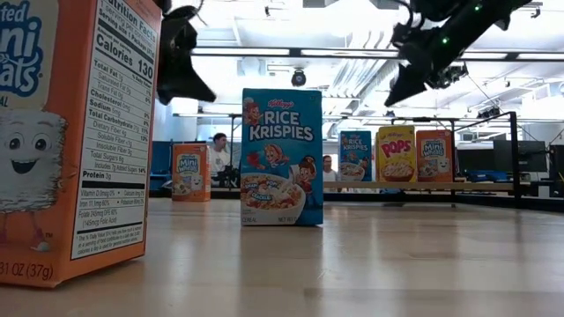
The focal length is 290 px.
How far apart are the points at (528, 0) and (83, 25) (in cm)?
68.2
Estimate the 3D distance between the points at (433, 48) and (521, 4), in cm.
14.8
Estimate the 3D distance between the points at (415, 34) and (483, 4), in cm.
9.8
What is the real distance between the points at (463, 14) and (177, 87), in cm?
46.2
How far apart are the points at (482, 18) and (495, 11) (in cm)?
1.9
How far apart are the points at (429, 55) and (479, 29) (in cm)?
10.9
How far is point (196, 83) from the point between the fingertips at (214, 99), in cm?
3.8
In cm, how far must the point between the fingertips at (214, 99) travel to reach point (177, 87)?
6.0
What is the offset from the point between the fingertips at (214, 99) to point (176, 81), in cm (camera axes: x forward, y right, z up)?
-3.7, -4.9, 1.9
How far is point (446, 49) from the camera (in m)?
0.467
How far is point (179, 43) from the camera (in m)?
0.469
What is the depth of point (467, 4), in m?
0.452
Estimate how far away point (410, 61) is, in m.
0.435
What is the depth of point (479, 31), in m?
0.454
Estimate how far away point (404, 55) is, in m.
0.438
